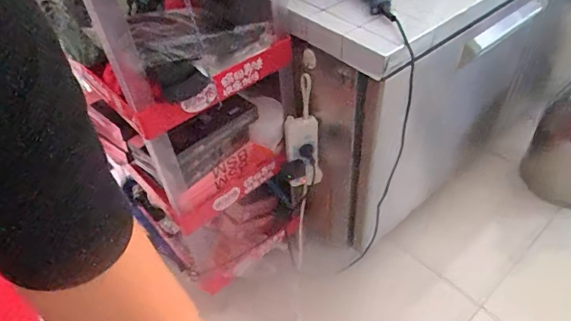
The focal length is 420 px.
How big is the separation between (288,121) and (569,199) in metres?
1.086

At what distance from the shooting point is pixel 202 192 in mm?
995

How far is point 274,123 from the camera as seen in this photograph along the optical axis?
1002 mm

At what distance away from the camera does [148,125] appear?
29.58 inches

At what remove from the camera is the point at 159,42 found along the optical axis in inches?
27.49

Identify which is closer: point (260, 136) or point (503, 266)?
point (260, 136)

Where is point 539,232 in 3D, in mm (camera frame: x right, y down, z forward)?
(937, 268, 1527)

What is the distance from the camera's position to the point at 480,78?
1.186 metres

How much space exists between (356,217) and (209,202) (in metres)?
0.474

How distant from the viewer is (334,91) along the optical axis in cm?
98.0

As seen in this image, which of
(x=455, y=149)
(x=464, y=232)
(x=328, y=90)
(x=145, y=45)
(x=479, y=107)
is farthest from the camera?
(x=464, y=232)

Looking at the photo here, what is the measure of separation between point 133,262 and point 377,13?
718mm

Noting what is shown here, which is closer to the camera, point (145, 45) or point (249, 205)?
point (145, 45)

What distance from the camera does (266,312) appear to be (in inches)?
46.36

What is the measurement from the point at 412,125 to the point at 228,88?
0.846m

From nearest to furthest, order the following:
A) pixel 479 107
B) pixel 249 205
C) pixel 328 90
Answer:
pixel 328 90, pixel 249 205, pixel 479 107

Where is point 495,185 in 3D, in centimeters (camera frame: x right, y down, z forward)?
(77.3, 9.1, 153.0)

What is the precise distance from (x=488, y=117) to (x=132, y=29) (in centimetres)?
112.8

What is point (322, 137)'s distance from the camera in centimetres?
113.1

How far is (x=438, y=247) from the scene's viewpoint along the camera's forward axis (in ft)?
5.752

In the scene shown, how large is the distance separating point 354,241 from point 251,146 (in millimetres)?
493

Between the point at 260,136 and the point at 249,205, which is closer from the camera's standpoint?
the point at 260,136

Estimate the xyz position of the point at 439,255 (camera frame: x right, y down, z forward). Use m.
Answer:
(0.647, 0.401, 1.759)
